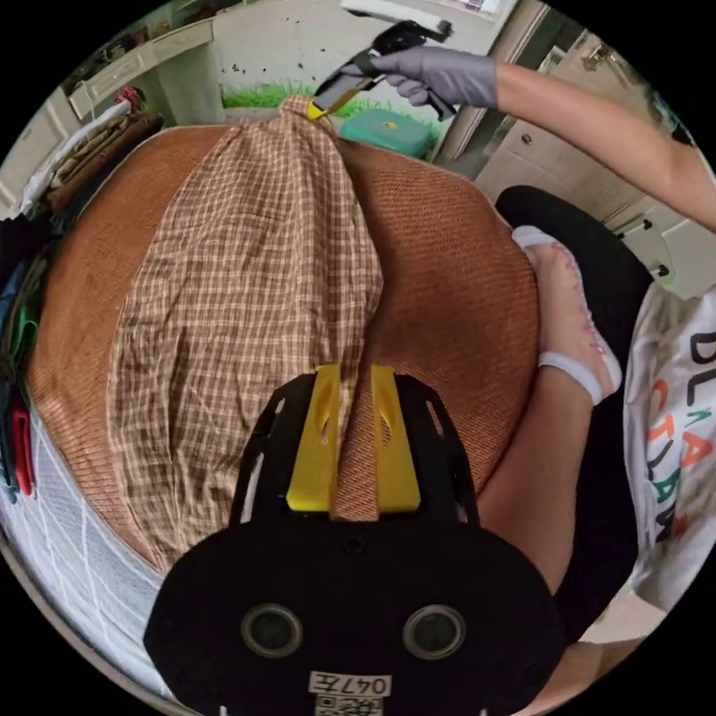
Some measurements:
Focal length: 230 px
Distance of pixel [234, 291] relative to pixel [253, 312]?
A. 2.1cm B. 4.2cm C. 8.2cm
B

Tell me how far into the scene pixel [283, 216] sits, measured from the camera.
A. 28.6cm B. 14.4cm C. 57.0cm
A

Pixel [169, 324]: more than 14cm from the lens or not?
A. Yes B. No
A

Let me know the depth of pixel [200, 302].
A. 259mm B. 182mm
A

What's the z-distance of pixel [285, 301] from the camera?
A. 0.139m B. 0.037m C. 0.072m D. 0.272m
D

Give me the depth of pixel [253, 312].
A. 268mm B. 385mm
A

